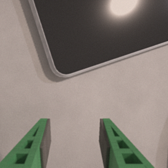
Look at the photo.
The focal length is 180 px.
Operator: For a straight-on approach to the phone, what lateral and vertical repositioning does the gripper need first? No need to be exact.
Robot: 1 in right; 2 in up
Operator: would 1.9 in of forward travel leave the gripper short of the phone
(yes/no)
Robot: yes
